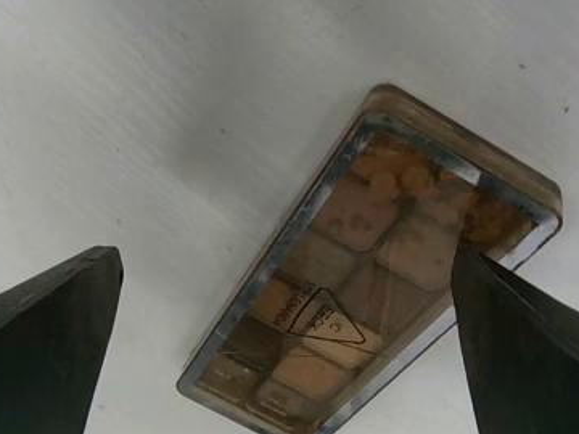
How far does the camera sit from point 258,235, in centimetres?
Depth: 17.6 centimetres.

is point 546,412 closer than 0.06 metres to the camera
No.

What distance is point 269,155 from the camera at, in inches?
Around 6.2 inches.

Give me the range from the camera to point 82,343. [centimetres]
Looks like 12.9 centimetres.

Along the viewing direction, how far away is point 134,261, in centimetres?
19.6 centimetres, roughly.

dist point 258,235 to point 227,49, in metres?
It's about 0.055 metres.

